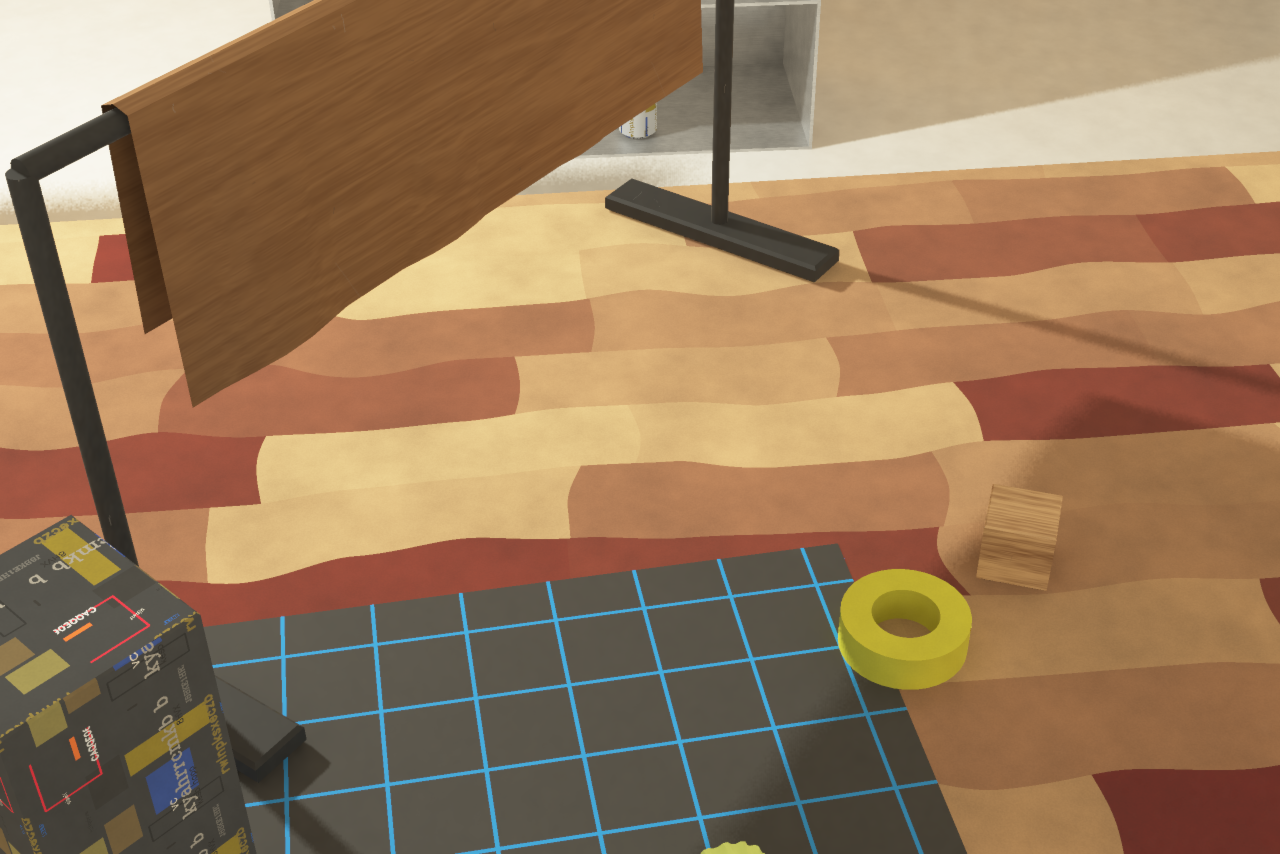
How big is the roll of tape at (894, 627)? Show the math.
Real size ≈ 6.0 cm
Edge pixels: (839, 621), (969, 637)
Size in pixels = √((969 - 839)² + (637 - 621)²) = 131 px
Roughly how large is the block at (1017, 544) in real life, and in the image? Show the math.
Real size ≈ 4.6 cm
Edge pixels: (1010, 583), (1028, 490)
Size in pixels = √((1028 - 1010)² + (583 - 490)²) = 95 px
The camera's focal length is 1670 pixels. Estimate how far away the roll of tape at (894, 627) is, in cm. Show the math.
Distance from the camera = focal length · real size / size in pixels = 1670 · 6.0 / 131 = 76.5 cm
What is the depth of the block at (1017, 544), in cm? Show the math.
Distance from the camera = focal length · real size / size in pixels = 1670 · 4.6 / 95 = 80.9 cm
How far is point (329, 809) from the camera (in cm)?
71.6
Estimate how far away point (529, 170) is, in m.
0.85
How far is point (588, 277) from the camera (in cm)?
104.5
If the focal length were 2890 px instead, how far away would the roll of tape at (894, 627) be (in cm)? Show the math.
Distance from the camera = focal length · real size / size in pixels = 2890 · 6.0 / 131 = 132.4 cm
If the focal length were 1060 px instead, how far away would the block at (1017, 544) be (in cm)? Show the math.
Distance from the camera = focal length · real size / size in pixels = 1060 · 4.6 / 95 = 51.3 cm
